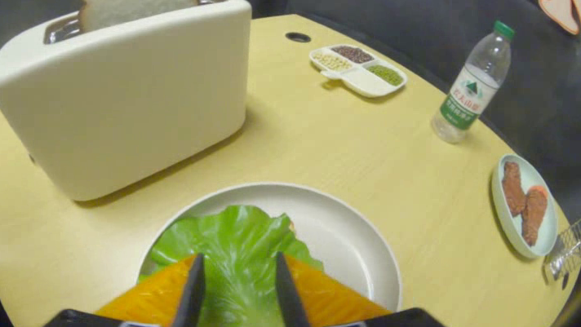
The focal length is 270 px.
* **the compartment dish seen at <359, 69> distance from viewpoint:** 428 mm
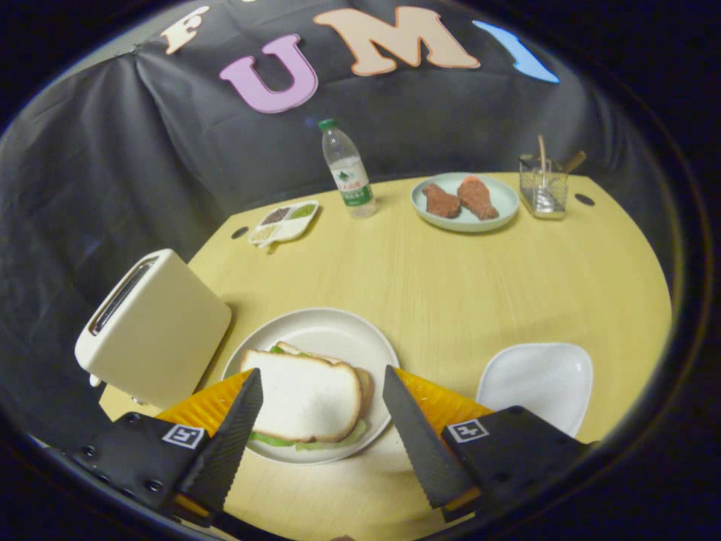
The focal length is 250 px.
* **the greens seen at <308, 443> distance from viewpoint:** 172 mm
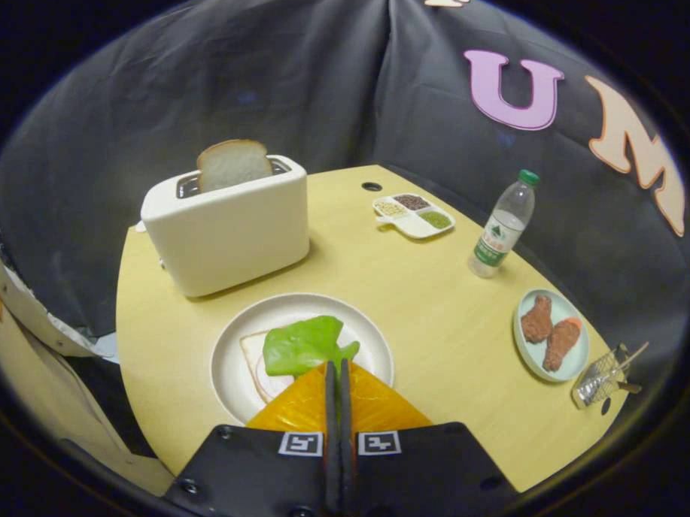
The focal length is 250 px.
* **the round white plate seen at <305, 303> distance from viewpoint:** 301 mm
